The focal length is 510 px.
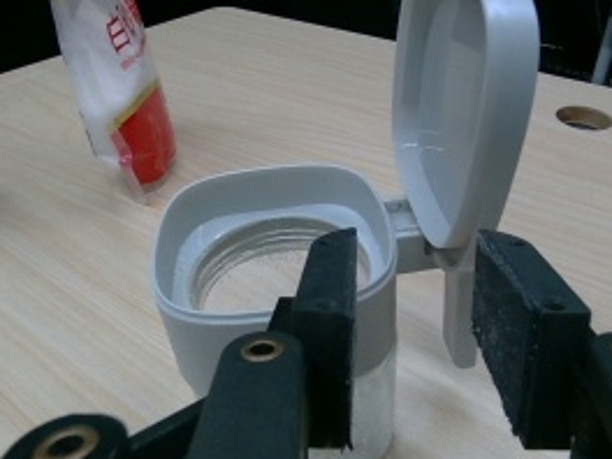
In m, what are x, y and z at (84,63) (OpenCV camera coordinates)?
(-0.124, -0.094, 0.307)

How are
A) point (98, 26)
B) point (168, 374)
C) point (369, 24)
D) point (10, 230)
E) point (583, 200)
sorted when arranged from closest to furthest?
point (168, 374), point (98, 26), point (583, 200), point (10, 230), point (369, 24)

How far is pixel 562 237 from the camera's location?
0.987 feet

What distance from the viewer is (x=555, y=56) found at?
6.177ft

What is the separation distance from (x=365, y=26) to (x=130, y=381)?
1.55 meters

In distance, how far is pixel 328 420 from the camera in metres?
0.08

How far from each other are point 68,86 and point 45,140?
0.11 meters

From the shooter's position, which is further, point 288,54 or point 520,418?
point 288,54

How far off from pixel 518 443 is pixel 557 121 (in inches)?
12.45

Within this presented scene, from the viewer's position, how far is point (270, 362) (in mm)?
68

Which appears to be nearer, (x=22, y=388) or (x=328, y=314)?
(x=328, y=314)

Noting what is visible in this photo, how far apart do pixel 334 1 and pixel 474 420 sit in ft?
5.13

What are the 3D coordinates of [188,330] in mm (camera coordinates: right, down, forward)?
(-29, 26, 133)

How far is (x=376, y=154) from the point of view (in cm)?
39.7

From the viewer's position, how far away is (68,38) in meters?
0.30

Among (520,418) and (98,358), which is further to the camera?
(98,358)

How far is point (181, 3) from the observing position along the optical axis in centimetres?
157.9

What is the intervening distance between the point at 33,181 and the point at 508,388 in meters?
0.40

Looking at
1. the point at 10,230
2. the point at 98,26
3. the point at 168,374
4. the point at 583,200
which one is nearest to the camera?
the point at 168,374

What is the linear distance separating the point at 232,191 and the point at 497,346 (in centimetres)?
12.3

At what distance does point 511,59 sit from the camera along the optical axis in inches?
4.26

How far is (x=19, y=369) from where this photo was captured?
262mm

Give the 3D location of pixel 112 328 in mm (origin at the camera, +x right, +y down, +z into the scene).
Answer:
(-100, 52, 277)
